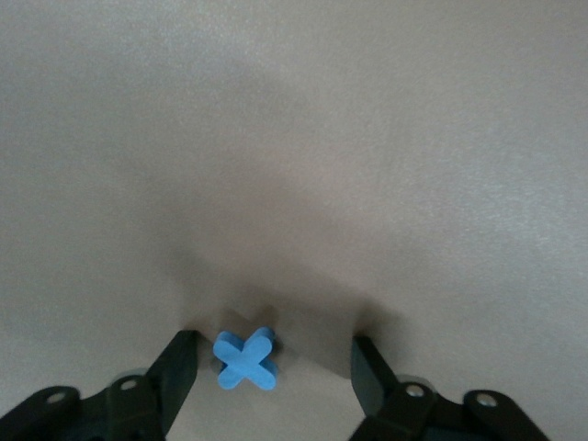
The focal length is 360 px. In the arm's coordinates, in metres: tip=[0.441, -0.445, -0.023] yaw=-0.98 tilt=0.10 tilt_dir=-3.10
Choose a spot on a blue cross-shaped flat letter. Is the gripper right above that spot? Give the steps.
Blue cross-shaped flat letter: at (245, 357)
Where the gripper would land: (274, 359)
Error right in the picture ≈ -0.008 m
Error up in the picture ≈ 0.014 m
Picture right, in the arm's axes = (cos(yaw), sin(yaw)) = (cos(-0.98), sin(-0.98)) = (0.557, -0.830)
Picture up, in the arm's axes = (-sin(yaw), cos(yaw)) = (0.830, 0.557)
Move = error right × picture right + error up × picture up = -0.008 × (0.557, -0.830) + 0.014 × (0.830, 0.557) = (0.007, 0.014) m
Target = tip + move = (0.441, -0.445) + (0.007, 0.014) = (0.448, -0.431) m
Length of the move = √(0.007² + 0.014²) = 0.016 m
Lined up (within 0.02 m)? 0.016 < 0.02, so yes
